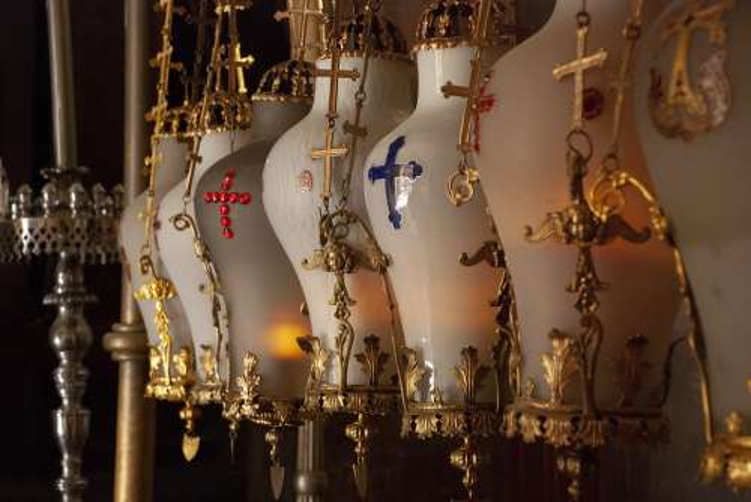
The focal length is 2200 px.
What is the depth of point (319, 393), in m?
2.931
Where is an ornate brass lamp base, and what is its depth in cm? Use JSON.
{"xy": [585, 426], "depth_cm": 234.8}
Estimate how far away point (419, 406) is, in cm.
270.1
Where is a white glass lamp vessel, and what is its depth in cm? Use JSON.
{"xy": [308, 184], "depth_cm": 291.9}
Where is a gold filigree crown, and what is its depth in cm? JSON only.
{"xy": [377, 38], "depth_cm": 299.9}
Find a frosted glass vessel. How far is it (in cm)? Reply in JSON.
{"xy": [433, 227], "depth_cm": 266.4}
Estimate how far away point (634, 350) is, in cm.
237.2
